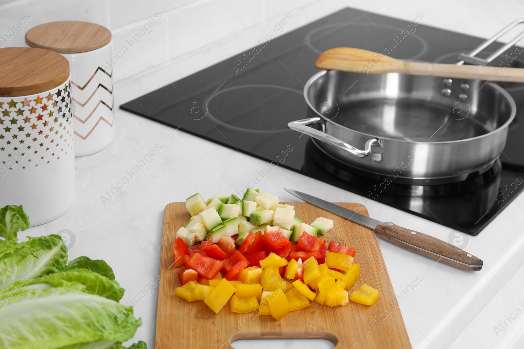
The distance between the lens and the diced yellow bell pepper at pixel (220, 295) is 75.0 cm.
The estimated depth of the kitchen knife from the camera is 84.4 cm.
As the crow flies, the wooden canister lid at pixel (68, 36) to the diced red bell pepper at pixel (205, 266) is 33.0 cm.
